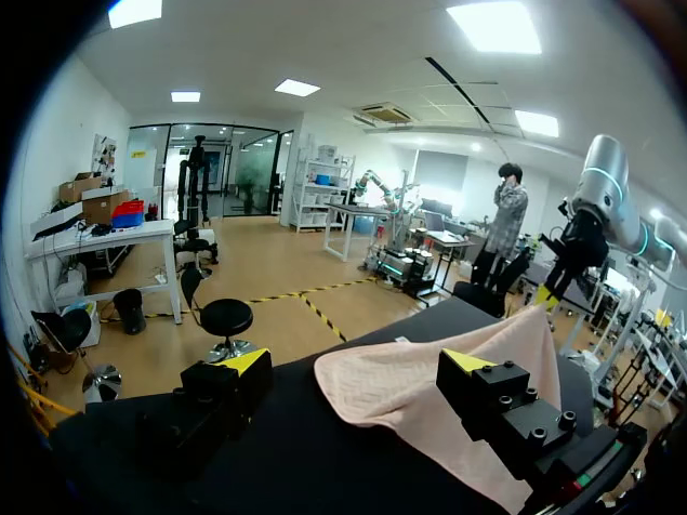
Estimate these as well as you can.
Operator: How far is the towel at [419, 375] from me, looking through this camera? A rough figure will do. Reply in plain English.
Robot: The range from the camera to the towel at [419, 375] is 41 centimetres.
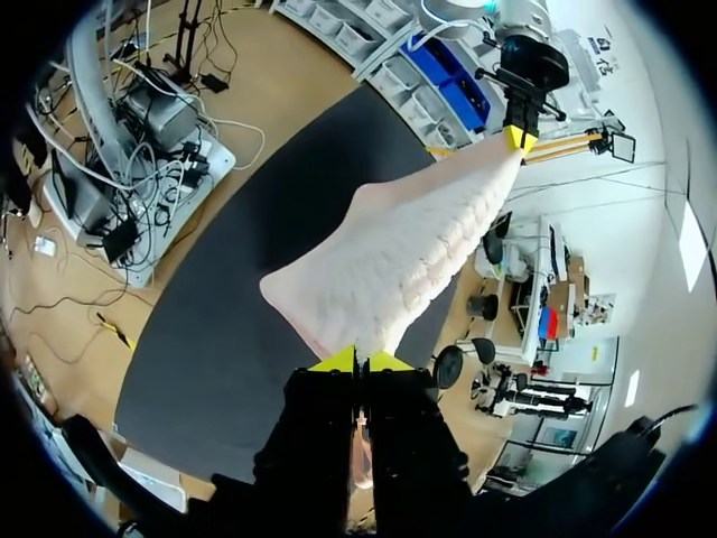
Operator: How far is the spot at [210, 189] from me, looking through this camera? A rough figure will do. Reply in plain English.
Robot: The range from the camera to the spot at [210, 189] is 88 centimetres.
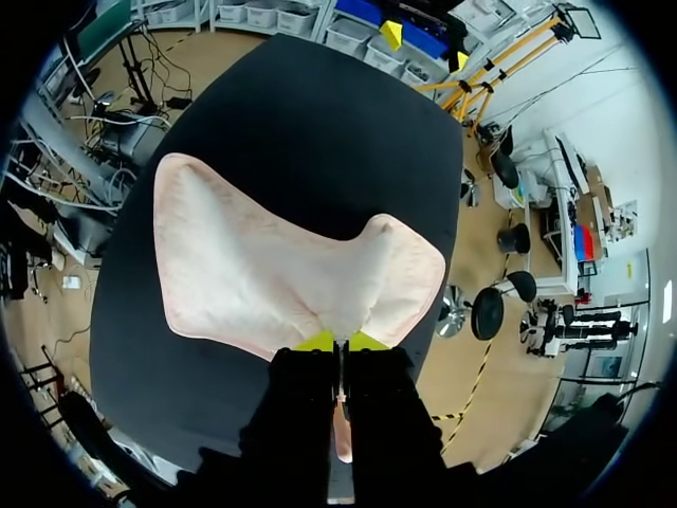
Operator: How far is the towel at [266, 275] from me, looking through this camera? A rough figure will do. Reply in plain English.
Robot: The range from the camera to the towel at [266, 275] is 33 centimetres.
